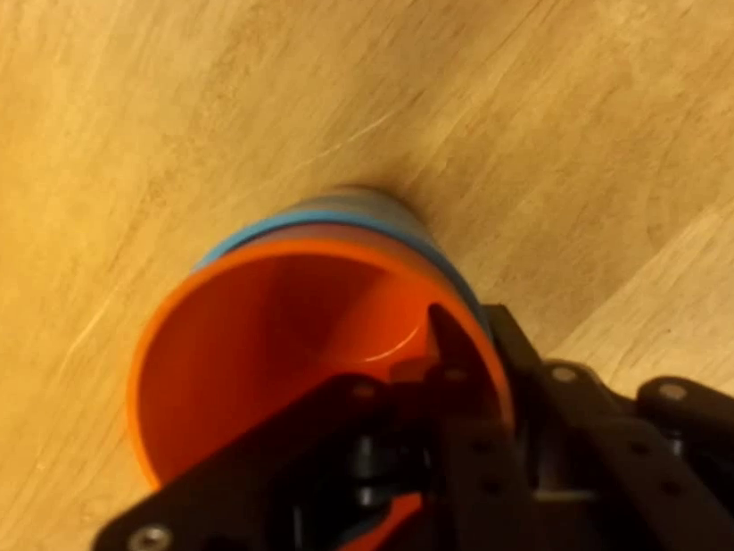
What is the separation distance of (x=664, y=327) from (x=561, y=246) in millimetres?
45

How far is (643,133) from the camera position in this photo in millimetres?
197

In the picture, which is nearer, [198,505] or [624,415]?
[198,505]

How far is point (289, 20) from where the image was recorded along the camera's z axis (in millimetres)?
201

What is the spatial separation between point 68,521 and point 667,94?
0.329 meters

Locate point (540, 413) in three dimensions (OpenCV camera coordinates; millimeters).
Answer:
(33, 26, 126)

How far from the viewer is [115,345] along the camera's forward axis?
273 mm

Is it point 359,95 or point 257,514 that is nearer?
point 257,514

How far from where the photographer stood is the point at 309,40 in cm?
20.3

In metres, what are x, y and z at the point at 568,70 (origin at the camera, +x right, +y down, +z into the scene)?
(0.059, -0.060, 0.193)

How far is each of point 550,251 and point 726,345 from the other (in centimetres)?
6.7

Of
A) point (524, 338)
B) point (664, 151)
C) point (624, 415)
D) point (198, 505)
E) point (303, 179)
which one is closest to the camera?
point (198, 505)

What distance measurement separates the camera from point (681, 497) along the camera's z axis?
0.088 metres

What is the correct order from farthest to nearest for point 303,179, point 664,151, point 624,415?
point 303,179
point 664,151
point 624,415

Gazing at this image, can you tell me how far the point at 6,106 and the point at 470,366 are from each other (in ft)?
0.648

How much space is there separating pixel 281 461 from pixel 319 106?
13.9cm

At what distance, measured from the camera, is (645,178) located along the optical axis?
0.663ft

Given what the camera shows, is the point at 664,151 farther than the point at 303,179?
No

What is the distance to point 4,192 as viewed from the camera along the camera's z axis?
249 millimetres

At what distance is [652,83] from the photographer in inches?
7.49

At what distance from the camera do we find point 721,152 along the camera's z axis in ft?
0.640

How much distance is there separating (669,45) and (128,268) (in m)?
0.200

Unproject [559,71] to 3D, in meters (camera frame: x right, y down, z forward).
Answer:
(0.056, -0.060, 0.193)
